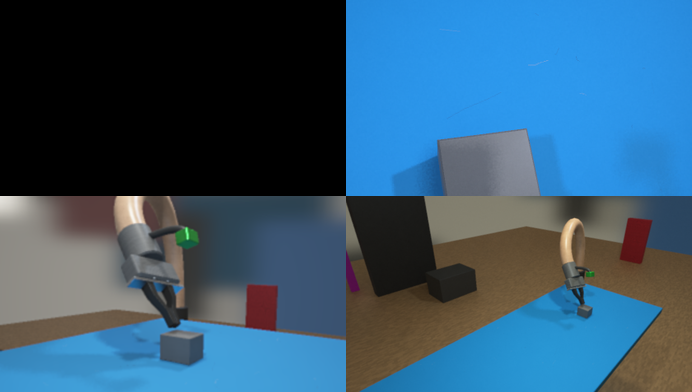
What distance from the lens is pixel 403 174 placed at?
0.17m

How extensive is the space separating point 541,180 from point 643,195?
0.09m

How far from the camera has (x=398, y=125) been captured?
18.0cm

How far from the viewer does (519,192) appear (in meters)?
0.14

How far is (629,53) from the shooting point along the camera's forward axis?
261mm

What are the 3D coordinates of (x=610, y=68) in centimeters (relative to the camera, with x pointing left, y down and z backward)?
(-8.1, -2.6, -24.7)

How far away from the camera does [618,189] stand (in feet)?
0.67

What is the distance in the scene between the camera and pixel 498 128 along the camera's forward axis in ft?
0.65

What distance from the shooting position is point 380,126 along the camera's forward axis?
0.580 feet

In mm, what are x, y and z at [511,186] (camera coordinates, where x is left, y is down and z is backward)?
(4, 45, -143)

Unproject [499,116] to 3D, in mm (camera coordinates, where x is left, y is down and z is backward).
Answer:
(14, 13, -202)

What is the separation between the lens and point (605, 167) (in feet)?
0.69

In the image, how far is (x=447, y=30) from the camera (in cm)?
21.8
